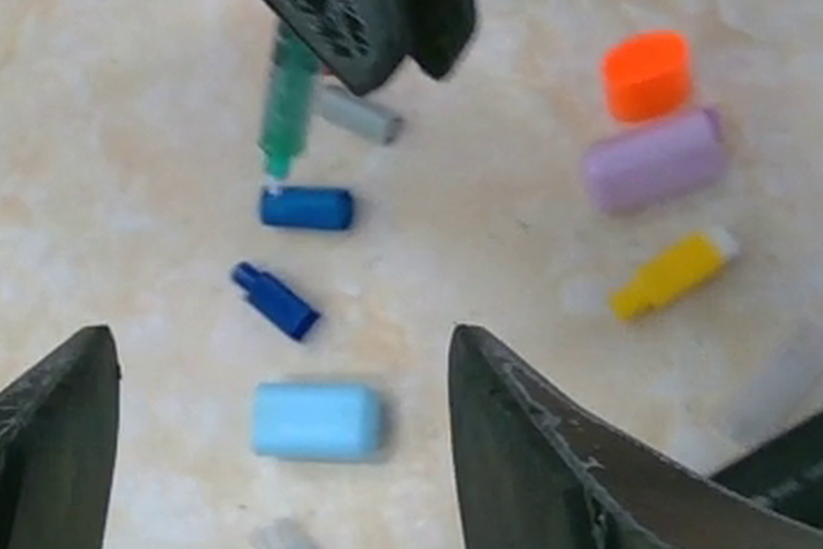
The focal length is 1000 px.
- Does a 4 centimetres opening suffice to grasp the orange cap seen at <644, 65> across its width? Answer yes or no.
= Yes.
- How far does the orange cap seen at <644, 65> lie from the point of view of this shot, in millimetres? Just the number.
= 302
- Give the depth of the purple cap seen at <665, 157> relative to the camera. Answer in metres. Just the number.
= 0.301
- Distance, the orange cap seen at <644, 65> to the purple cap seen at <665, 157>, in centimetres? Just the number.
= 2.9
